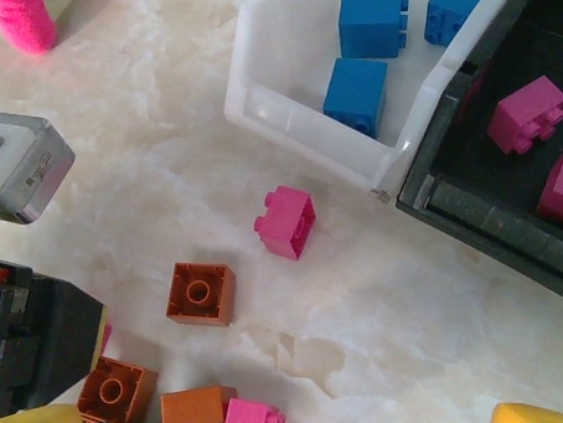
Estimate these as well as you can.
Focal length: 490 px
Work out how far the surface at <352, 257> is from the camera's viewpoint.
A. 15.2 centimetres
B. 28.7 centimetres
B.
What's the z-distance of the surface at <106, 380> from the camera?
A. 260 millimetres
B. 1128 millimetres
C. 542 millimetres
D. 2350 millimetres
A.
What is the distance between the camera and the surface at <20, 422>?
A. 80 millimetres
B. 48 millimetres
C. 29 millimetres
A.
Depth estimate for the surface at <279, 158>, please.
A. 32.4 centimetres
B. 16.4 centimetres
A.
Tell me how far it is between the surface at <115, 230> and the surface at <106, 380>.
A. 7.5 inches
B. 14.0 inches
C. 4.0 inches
C.
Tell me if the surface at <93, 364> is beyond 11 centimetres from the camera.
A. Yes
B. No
A.
